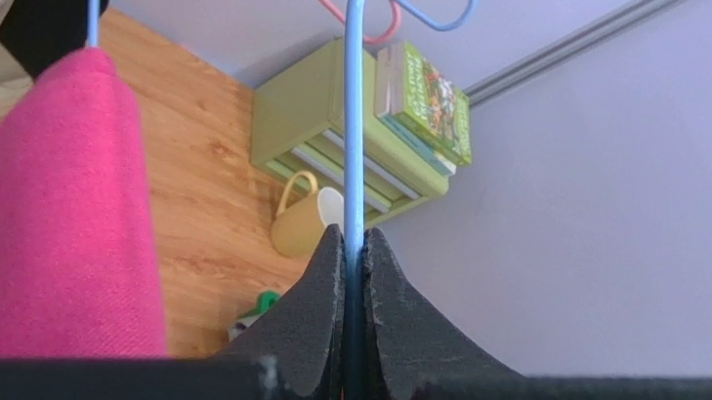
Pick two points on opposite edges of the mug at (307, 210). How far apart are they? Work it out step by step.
Actual span ≈ 11.9 cm
Edge pixels: (278, 252), (324, 187)
Apparent span = √((324 - 278)² + (252 - 187)²) = 80 px
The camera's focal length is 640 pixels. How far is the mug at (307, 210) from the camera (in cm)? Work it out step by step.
Depth = focal length · actual span / apparent span = 640 · 11.9 / 80 = 95.2 cm
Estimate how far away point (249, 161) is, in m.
0.96
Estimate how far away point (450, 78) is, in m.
1.13
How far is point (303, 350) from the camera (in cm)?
7.8
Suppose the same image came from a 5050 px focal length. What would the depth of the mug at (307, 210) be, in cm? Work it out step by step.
Depth = focal length · actual span / apparent span = 5050 · 11.9 / 80 = 751.2 cm
